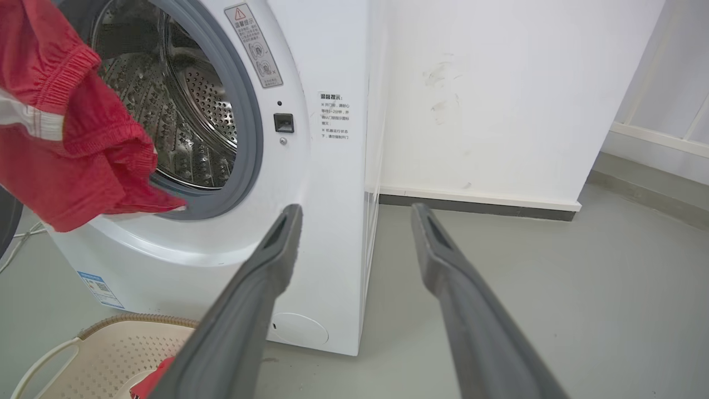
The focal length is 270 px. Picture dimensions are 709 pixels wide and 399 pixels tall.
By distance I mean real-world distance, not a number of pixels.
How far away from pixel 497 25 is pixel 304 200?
2.403 ft

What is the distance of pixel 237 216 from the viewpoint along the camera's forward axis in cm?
41.7

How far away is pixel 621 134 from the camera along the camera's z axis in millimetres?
1230

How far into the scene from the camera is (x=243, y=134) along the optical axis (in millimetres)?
333

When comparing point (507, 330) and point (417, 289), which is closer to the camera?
point (507, 330)

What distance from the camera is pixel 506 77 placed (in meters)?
0.77

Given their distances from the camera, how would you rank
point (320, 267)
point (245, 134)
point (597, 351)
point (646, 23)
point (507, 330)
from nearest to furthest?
1. point (507, 330)
2. point (245, 134)
3. point (320, 267)
4. point (597, 351)
5. point (646, 23)

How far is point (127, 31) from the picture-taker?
488mm

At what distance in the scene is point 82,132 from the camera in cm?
23.0

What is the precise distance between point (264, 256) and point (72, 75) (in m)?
0.26

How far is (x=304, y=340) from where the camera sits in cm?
54.3

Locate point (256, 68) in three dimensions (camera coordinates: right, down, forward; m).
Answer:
(-0.106, -0.143, 0.294)

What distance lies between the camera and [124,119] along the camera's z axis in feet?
0.81

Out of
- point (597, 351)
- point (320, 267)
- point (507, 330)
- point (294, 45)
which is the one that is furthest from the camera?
point (597, 351)

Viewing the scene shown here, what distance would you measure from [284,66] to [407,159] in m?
0.71

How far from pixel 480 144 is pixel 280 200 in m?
0.73

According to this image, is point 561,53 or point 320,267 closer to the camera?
point 320,267

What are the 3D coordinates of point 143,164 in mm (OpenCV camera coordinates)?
(-221, -36, 280)

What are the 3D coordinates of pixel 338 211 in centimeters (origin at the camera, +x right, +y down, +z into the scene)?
(-2.2, 1.5, 35.5)

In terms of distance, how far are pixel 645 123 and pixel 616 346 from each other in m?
1.10

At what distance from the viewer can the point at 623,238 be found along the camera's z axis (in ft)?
2.91

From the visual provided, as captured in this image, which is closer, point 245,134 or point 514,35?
point 245,134

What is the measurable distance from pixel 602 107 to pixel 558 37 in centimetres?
24.9
